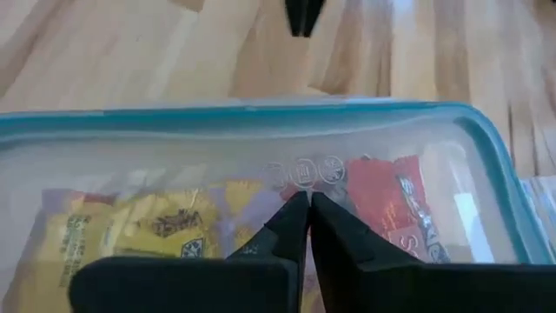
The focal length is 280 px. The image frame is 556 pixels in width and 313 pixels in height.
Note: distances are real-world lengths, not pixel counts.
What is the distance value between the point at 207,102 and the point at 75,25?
0.083 metres

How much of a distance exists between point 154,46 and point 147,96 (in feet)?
0.111

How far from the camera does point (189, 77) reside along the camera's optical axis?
0.569 feet

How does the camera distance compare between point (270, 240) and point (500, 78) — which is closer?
point (270, 240)

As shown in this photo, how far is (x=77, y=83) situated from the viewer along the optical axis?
0.149 meters

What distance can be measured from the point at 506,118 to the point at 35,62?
0.361 metres

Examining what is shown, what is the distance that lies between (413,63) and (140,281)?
26.5 cm

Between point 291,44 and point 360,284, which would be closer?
point 360,284

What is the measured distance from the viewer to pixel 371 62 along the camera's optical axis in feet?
0.748

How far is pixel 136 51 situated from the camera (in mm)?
165

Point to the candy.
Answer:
[166, 228]

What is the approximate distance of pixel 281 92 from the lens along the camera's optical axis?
19.3cm

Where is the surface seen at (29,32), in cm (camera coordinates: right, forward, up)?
(-13.3, 14.8, 6.7)

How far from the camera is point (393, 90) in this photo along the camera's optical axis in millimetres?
227

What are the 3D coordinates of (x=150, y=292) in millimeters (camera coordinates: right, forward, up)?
(-17, 36, -17)

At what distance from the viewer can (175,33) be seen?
17.8cm

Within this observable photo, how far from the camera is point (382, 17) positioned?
24.6 cm

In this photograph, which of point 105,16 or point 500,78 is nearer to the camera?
point 105,16
